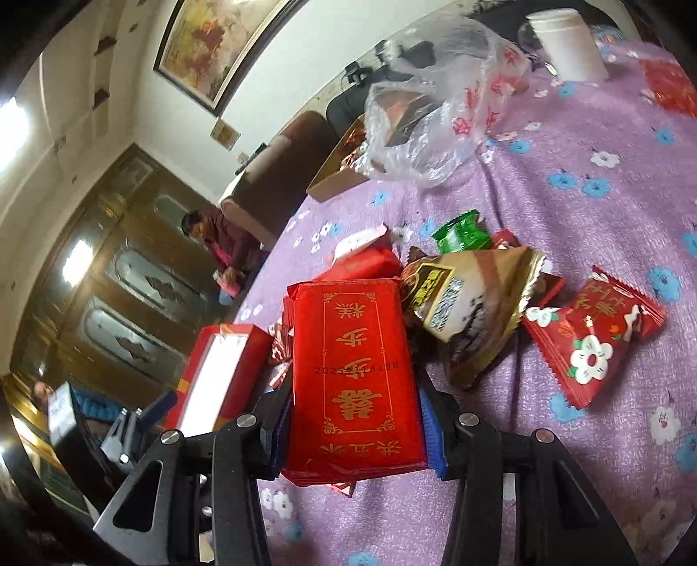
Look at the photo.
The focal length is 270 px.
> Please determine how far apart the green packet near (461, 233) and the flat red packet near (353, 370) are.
12.5 cm
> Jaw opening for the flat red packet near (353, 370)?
4.6 cm
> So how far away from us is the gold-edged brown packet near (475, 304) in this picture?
11.1 cm
